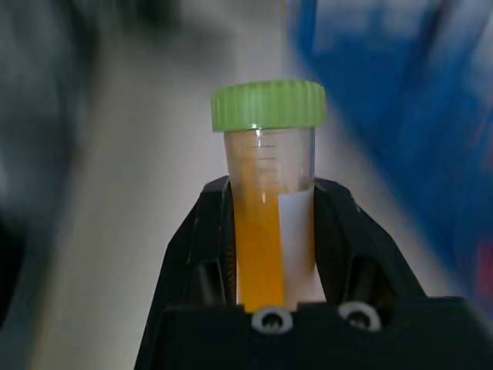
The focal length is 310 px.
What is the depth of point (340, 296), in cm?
6.9
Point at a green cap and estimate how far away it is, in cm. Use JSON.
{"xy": [269, 104], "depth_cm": 7.5}
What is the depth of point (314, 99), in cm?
7.9
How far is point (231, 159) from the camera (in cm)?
8.8
